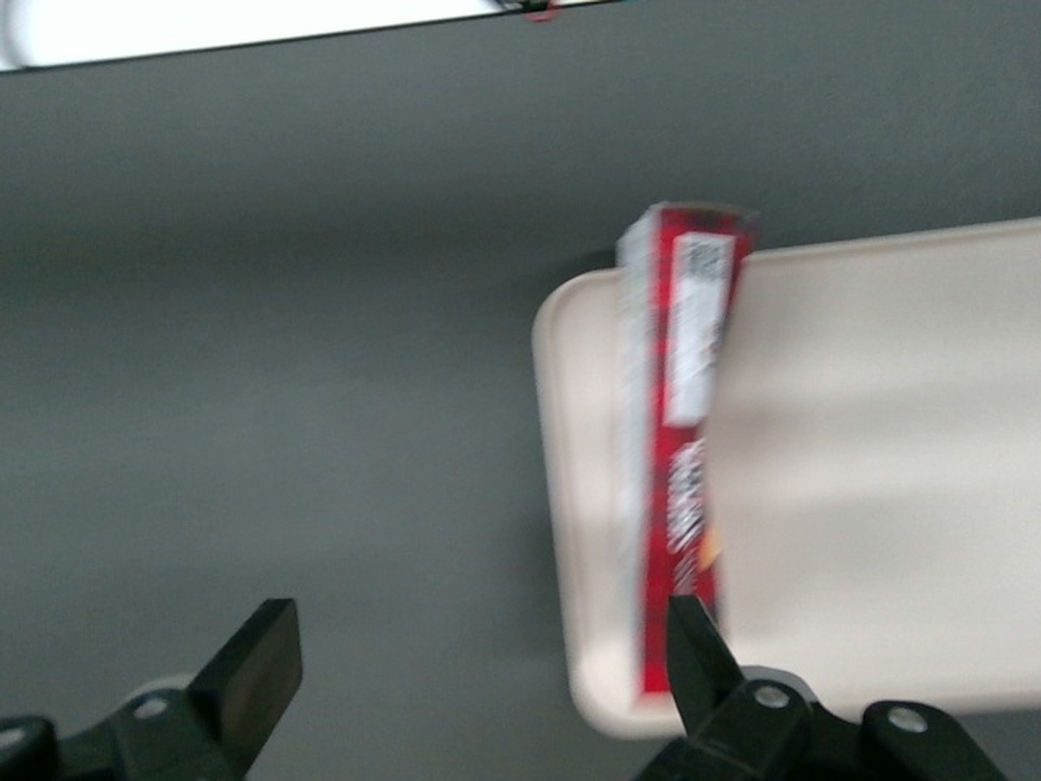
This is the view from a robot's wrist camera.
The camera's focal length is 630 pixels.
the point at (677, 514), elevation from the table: 6.5 centimeters
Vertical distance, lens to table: 36.9 centimeters
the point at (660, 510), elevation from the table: 6.4 centimeters
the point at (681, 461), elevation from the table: 6.9 centimeters
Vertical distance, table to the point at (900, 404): 0.0 centimeters
